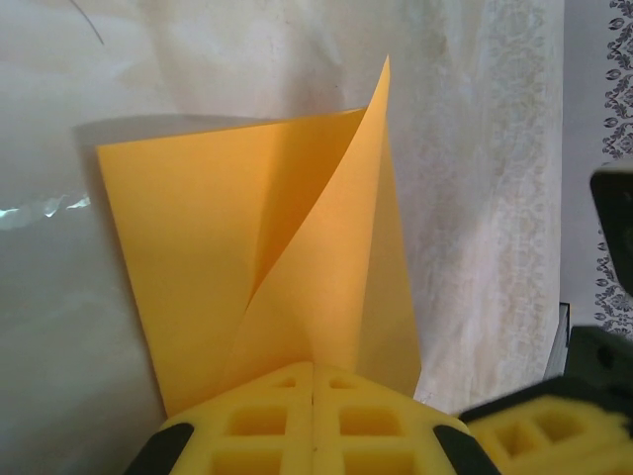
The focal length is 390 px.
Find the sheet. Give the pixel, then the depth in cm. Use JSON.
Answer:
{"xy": [198, 248], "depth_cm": 7.4}

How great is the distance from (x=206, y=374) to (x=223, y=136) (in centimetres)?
4.7

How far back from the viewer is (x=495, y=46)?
0.746ft

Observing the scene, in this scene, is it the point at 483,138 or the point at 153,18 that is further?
the point at 483,138

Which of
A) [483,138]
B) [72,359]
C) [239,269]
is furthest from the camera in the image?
[483,138]

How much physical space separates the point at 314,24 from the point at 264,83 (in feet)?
0.086

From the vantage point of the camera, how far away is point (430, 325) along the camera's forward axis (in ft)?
0.566

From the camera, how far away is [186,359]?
73 mm

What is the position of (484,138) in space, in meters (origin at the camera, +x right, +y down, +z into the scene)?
(0.099, -0.058, 0.220)

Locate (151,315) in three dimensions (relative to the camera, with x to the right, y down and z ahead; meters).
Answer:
(-0.028, 0.013, 0.068)

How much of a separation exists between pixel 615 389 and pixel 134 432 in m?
0.117

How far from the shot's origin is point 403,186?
14.4 cm

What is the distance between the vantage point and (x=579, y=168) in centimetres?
55.3

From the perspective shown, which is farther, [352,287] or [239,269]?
[352,287]

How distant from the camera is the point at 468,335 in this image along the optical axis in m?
0.217

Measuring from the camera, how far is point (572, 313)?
0.638m

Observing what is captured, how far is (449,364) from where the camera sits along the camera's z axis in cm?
19.6
